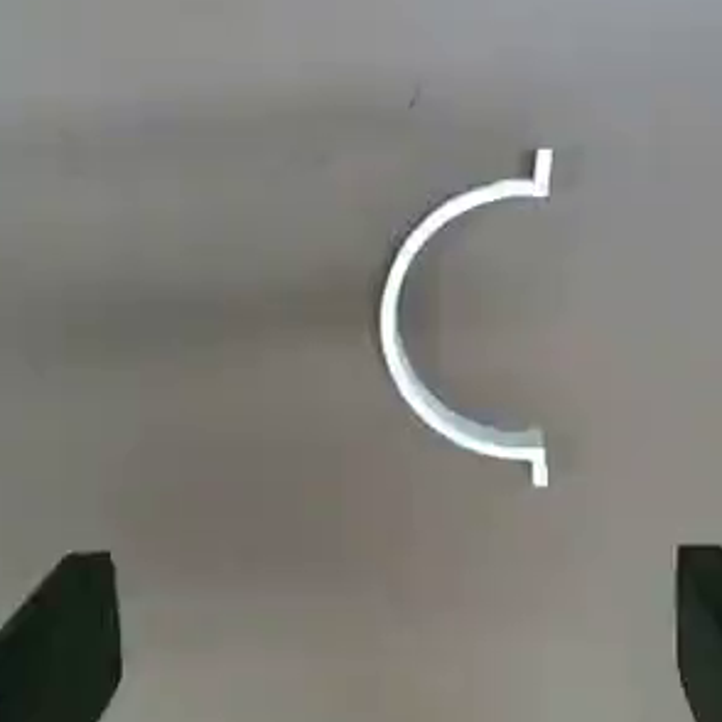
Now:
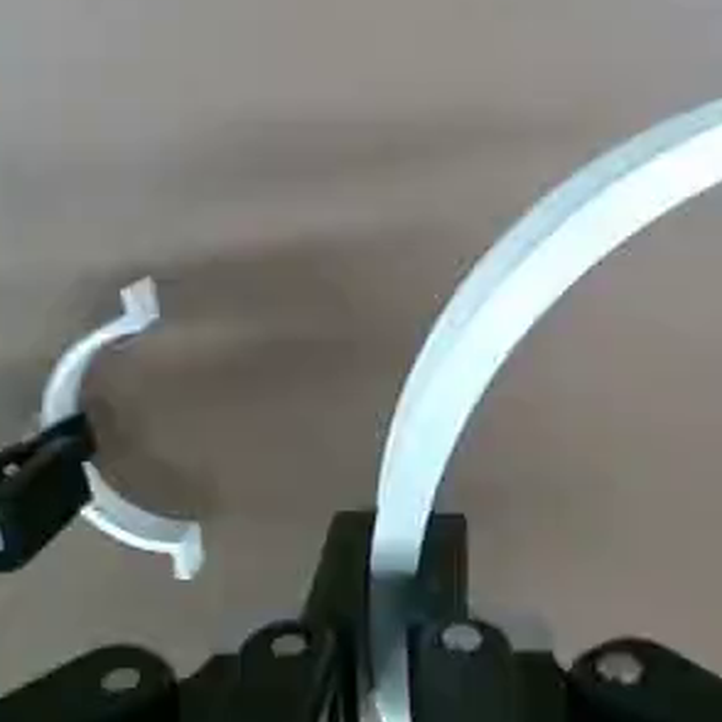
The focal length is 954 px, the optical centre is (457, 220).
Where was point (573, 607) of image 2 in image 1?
[56, 493]
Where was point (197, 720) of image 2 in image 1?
on the gripper
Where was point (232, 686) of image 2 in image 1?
on the gripper
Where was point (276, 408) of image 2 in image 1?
out of view
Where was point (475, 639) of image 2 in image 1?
on the gripper
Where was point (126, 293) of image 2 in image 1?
out of view
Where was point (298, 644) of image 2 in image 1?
on the gripper
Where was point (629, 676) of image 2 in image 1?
on the gripper
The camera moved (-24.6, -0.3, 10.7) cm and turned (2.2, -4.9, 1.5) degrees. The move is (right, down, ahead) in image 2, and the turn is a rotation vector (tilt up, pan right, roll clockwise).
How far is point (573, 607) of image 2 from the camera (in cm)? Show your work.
Match in image 1: (56, 493)
Lens distortion: small
Corrected for the turn = (56, 493) rotated by (-2.2, 4.9, -1.5) degrees = (152, 533)
Disparity in x = 152 − 573 = -421 px
Pixels from centre = 152 − 457 = -305 px
Depth = (focal length × move right − pixels from centre × move ahead) ÷ disparity = (954 × (-24.6) − (-305) × 10.7) ÷ (-421) = (-23468.4 − (-3263.5)) ÷ (-421) = -20204.9 ÷ (-421) = 48.0 cm
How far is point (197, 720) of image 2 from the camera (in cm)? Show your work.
Match in image 1: it moves with the camera, so can't triangulate
Depth by eye ≈ 9.4 cm
